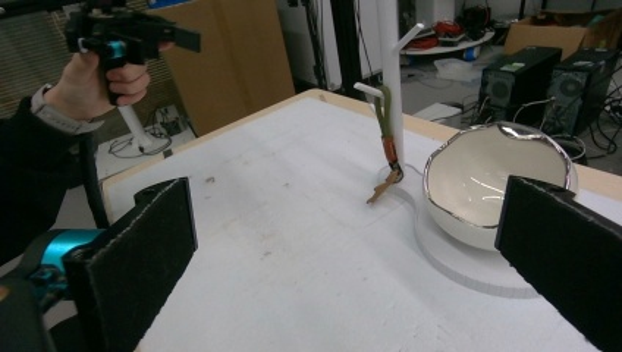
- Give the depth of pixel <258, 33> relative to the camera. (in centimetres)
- From the lens, pixel <258, 33> is about 195.9 centimetres away.
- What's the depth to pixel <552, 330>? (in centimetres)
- Looking through the camera, pixel <552, 330> is about 25.9 centimetres away.
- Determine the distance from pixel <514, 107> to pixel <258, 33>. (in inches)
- The straight-line distance between pixel <514, 107> and pixel <258, 33> is 58.8 inches.
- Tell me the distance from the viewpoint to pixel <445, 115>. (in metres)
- Seen from the camera, pixel <445, 115> lies at a depth of 2.093 metres.
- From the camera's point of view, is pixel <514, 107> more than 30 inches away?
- Yes
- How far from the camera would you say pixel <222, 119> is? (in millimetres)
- The range from the camera to pixel <222, 119> is 2089 millimetres.
